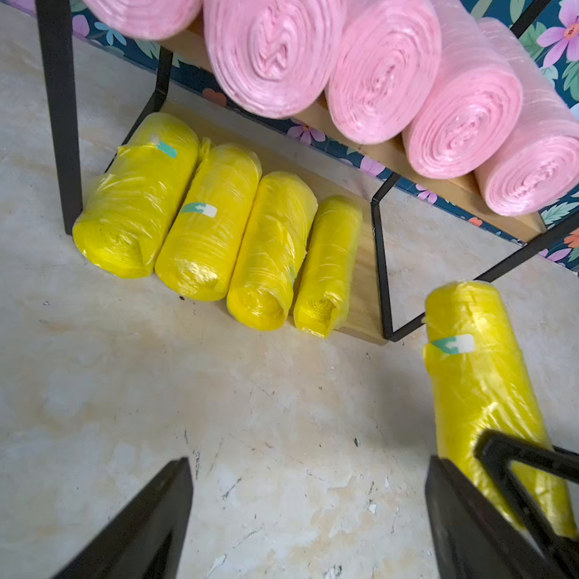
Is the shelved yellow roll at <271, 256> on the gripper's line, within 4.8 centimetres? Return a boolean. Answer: true
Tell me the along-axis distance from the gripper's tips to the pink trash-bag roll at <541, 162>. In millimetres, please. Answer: 115 millimetres
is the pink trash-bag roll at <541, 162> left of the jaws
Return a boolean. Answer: false
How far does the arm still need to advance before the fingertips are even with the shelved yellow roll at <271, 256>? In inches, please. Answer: 7 inches
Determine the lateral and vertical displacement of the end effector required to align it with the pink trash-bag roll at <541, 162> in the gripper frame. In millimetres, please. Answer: 117 millimetres right and 69 millimetres up
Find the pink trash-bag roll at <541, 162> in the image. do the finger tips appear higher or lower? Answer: lower
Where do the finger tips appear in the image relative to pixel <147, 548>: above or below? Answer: above
